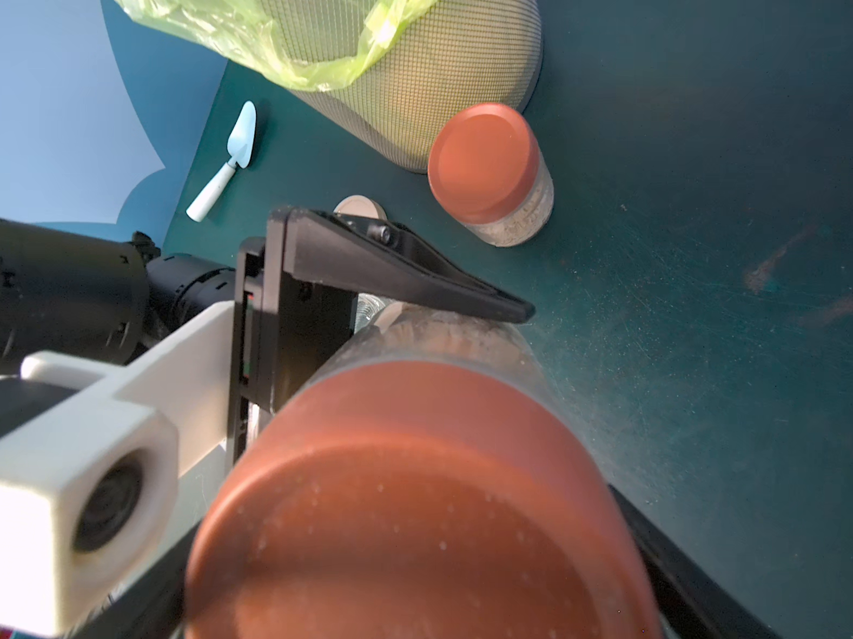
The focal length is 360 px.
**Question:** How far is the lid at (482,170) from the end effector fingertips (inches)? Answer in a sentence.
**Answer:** Distance is 9 inches.

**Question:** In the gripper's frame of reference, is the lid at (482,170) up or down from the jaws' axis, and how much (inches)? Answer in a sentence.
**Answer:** Move the gripper 2 inches up.

